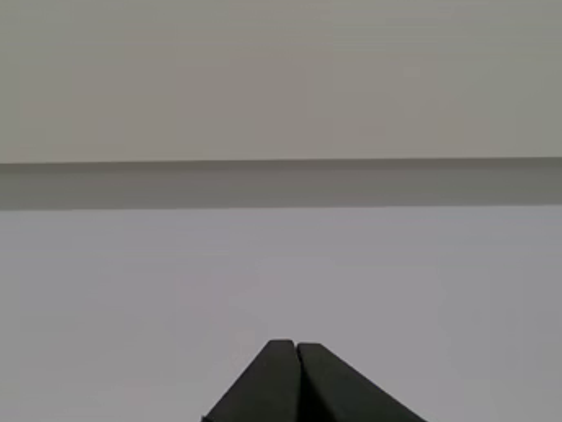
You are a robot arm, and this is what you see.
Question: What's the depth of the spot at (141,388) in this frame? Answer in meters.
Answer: 0.48m

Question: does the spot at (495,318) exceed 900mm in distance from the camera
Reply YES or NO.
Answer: NO

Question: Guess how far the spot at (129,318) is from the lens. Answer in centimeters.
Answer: 46cm

